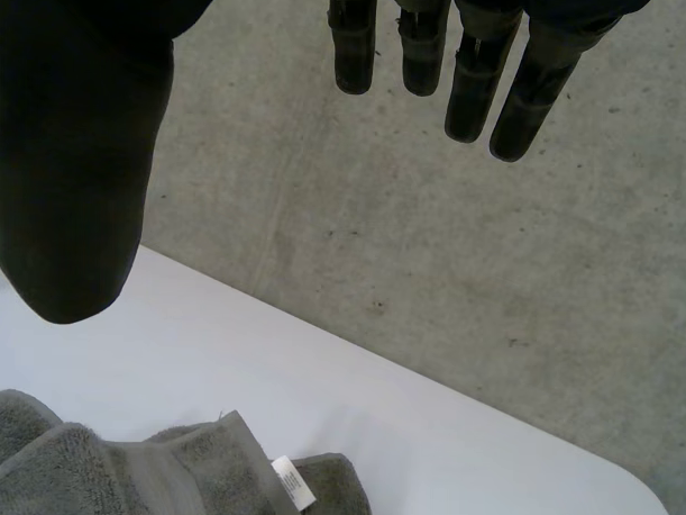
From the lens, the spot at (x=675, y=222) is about 0.57 metres away.
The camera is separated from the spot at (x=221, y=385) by 0.52 metres.
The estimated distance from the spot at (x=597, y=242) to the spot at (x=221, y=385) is 0.52 metres.
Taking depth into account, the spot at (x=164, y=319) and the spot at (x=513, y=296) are 0.49 metres apart.
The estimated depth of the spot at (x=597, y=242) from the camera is 0.60 metres.
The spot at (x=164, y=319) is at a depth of 0.59 metres.
